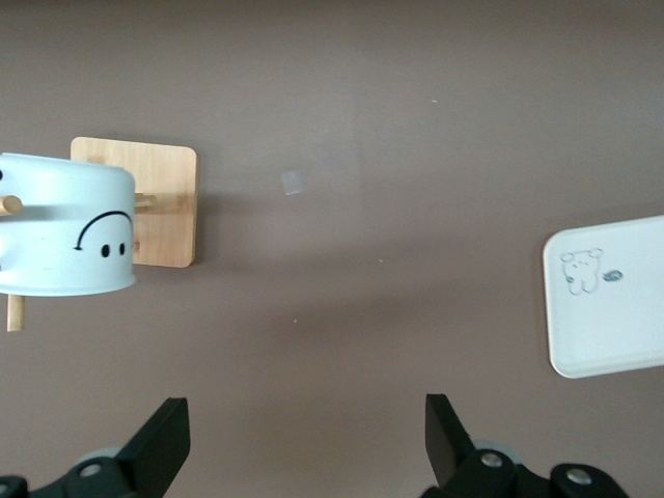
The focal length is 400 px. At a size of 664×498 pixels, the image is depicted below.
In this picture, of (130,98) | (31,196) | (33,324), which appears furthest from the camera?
(33,324)

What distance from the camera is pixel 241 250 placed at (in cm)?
54.6

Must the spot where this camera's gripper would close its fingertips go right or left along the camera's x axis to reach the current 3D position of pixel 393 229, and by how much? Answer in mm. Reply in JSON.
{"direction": "right", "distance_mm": 90}

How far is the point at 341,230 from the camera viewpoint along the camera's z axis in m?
0.55

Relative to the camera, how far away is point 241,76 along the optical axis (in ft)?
1.69

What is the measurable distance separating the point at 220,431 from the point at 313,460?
144 millimetres

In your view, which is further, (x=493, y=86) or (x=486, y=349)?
(x=486, y=349)

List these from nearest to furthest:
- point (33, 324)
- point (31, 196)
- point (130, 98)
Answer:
1. point (31, 196)
2. point (130, 98)
3. point (33, 324)

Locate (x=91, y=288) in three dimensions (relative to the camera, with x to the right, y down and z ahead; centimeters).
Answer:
(-15.7, 2.3, 25.7)

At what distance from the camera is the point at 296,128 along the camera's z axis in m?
0.53

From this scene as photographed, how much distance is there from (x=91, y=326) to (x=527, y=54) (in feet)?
2.27

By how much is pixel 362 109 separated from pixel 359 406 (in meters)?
0.41

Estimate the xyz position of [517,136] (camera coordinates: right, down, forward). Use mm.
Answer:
(244, -157, 536)

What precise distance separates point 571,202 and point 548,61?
0.19m

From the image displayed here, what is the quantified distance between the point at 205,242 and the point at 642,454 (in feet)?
2.38

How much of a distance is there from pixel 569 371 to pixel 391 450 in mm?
285

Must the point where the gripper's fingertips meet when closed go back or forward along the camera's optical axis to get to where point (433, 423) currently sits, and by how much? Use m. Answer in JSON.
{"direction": "back", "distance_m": 0.025}

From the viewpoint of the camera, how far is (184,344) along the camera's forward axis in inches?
22.15

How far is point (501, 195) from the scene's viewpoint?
1.794 feet

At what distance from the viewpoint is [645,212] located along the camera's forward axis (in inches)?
21.94

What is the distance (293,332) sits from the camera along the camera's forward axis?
0.56 meters

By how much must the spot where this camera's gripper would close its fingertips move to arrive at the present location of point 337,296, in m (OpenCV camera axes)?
(0.014, -0.003, 0.395)

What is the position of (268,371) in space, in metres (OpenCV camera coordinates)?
(-0.096, 0.169, 0.572)

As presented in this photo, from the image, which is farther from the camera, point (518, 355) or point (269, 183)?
point (518, 355)

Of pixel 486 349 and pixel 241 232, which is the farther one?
pixel 486 349

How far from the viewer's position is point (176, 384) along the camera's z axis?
57.1 centimetres

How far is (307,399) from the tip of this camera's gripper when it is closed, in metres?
0.44
